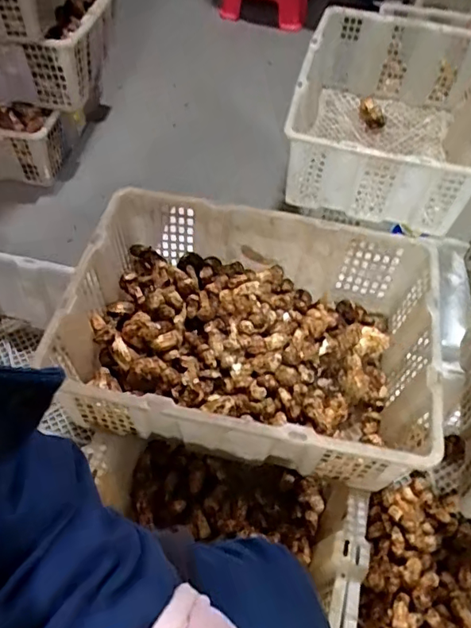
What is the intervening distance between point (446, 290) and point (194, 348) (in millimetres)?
595

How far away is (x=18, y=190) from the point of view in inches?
51.86

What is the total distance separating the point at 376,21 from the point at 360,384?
0.83 m

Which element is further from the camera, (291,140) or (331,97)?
(331,97)

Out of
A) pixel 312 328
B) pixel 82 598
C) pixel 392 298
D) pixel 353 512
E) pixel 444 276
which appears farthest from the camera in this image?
pixel 444 276

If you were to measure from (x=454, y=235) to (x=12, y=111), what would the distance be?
996mm

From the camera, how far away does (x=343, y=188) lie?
0.98 m

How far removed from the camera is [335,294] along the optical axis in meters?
0.86

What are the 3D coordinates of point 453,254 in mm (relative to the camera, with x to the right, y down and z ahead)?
(461, -125, 1147)

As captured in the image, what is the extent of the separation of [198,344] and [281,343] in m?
0.12

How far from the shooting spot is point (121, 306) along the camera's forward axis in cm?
78.8

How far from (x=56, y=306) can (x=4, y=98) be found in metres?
0.74

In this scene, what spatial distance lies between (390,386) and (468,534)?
0.26 metres

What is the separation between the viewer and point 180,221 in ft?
2.69

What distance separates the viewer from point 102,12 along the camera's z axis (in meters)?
1.02

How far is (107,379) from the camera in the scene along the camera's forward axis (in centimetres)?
75.7

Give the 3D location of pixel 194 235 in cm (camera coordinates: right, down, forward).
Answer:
(-6.6, -12.4, 84.7)

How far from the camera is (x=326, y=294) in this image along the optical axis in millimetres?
873

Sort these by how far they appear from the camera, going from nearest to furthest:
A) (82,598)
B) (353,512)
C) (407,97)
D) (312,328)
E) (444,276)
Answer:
(82,598) < (353,512) < (312,328) < (444,276) < (407,97)

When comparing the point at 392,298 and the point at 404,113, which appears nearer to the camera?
the point at 392,298

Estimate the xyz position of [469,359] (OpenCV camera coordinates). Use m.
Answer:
(0.351, 0.069, 0.809)

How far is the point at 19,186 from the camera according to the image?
1304 mm

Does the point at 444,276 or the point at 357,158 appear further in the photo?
the point at 444,276
